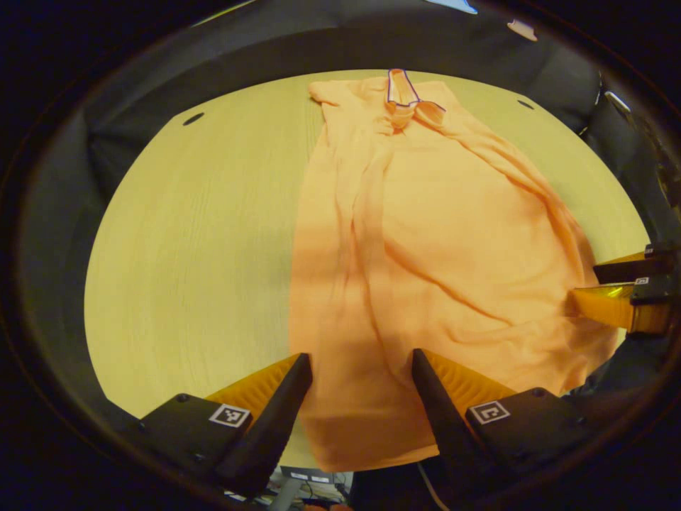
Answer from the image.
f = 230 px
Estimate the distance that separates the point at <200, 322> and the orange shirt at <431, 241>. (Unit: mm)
205 mm
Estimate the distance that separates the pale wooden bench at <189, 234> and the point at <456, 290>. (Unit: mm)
255 mm
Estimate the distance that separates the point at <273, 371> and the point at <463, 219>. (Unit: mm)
196 mm
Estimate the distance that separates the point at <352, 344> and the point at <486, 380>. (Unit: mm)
90 mm
